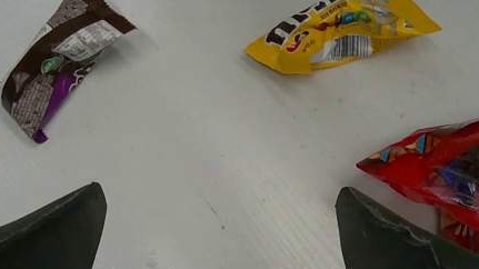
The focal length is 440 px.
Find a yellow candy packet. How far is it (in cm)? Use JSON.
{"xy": [338, 31], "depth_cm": 33.0}
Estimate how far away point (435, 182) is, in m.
0.257
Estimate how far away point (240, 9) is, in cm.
36.2
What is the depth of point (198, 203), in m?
0.315
